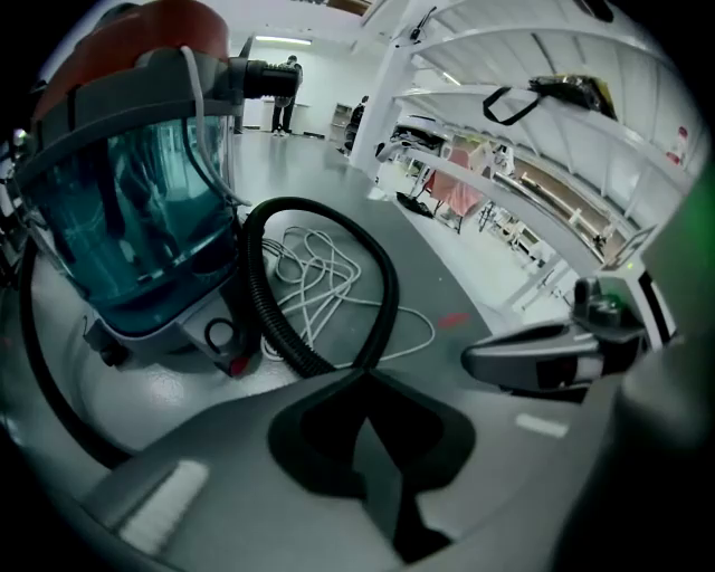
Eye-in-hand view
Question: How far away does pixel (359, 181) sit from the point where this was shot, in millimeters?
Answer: About 1056 mm.

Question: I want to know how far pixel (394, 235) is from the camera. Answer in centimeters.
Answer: It's 65.3 cm away.

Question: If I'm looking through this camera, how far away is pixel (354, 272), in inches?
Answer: Depth: 17.3 in.

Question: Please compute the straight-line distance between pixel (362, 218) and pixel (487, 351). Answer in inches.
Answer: The distance is about 26.0 in.

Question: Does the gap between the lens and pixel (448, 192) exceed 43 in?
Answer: yes

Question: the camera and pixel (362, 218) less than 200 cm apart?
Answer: yes

